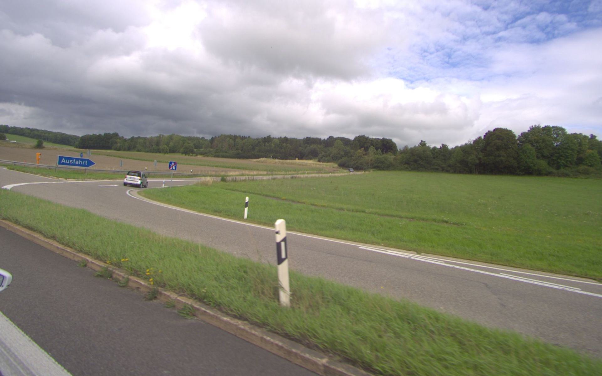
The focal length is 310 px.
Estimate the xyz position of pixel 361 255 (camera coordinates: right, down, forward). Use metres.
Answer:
(1.64, 1.57, 8.57)

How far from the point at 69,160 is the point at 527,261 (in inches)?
1420

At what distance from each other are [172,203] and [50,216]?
10.6m

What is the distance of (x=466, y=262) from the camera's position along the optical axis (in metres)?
9.48

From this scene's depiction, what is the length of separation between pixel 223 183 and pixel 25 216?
113 feet

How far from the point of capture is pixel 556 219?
22.0 meters

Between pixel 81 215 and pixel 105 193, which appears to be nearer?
pixel 81 215

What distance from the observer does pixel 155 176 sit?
153ft

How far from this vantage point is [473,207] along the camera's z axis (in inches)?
1094

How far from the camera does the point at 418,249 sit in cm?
1077

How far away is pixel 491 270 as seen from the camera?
337 inches

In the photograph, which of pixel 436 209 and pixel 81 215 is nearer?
pixel 81 215

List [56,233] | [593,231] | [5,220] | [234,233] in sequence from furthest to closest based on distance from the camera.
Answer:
[593,231]
[234,233]
[5,220]
[56,233]

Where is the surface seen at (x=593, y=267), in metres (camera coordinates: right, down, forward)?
(9.37, 2.21, 9.95)

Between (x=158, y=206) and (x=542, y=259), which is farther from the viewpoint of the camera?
(x=158, y=206)

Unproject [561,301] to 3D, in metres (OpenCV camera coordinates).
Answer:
(5.11, 2.00, 6.11)

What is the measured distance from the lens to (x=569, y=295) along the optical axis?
22.0 ft

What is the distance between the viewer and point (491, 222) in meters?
19.2

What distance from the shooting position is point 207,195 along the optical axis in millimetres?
23921

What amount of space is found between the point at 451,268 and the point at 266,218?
8.48 m

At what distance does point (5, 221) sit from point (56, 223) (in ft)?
4.49

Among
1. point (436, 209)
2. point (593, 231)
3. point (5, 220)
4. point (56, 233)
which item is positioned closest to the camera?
point (56, 233)

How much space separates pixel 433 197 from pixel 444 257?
29088 mm
